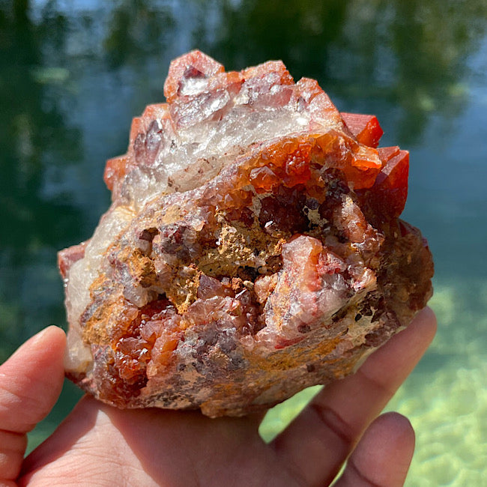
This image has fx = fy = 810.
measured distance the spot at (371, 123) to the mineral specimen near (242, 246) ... 0.05 metres
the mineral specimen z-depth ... 0.22 metres
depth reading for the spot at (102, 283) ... 0.24 metres
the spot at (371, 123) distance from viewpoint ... 0.23 metres
